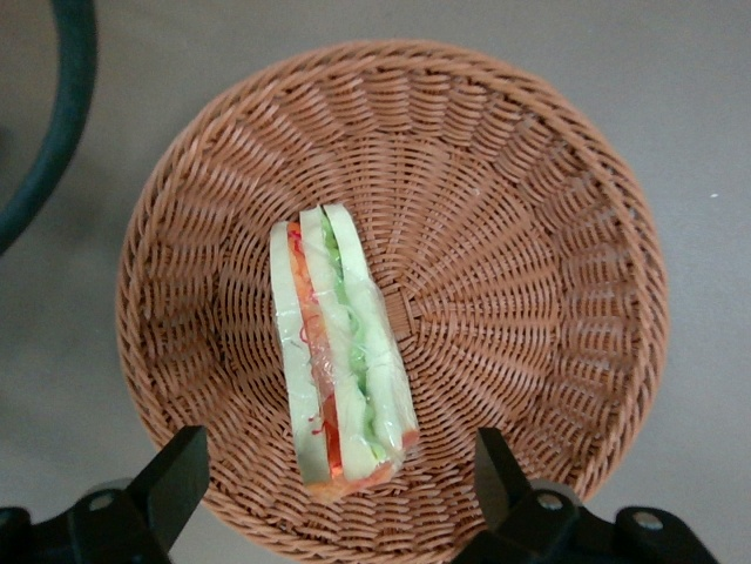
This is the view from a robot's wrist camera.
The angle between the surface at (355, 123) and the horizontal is 57°.
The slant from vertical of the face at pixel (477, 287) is 85°.
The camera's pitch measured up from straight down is 8°.
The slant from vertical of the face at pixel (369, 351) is 48°.
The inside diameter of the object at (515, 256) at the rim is 27 centimetres.
